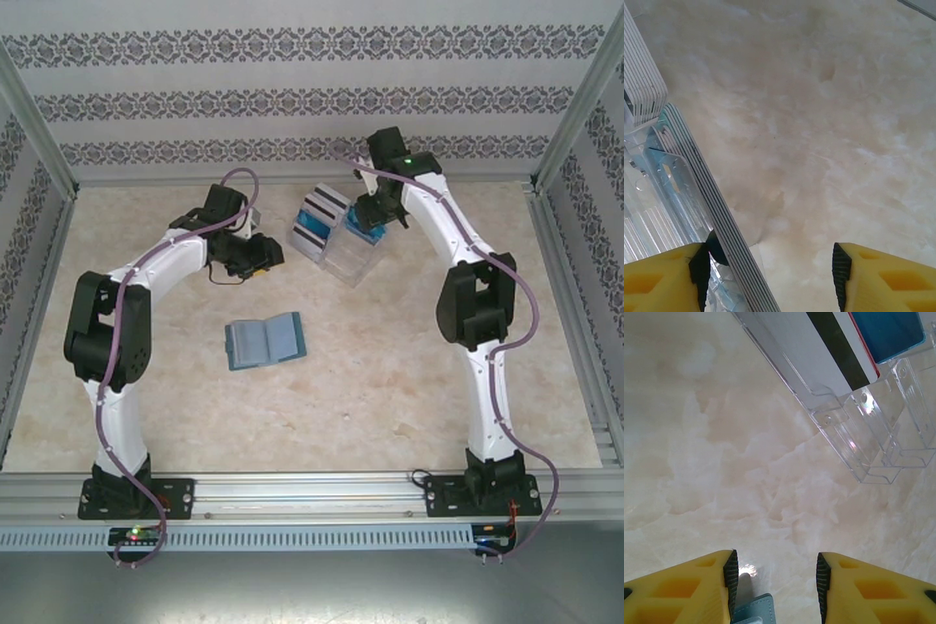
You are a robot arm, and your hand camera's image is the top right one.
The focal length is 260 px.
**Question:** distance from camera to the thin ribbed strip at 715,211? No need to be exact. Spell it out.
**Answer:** nine centimetres

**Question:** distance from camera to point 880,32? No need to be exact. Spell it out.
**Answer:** twenty-two centimetres

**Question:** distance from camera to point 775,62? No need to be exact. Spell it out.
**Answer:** twenty centimetres

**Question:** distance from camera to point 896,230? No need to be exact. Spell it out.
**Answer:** twenty-two centimetres

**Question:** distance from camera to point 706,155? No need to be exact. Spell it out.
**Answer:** twenty centimetres

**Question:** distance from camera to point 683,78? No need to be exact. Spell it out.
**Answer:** nineteen centimetres

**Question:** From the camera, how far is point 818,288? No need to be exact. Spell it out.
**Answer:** twenty-one centimetres

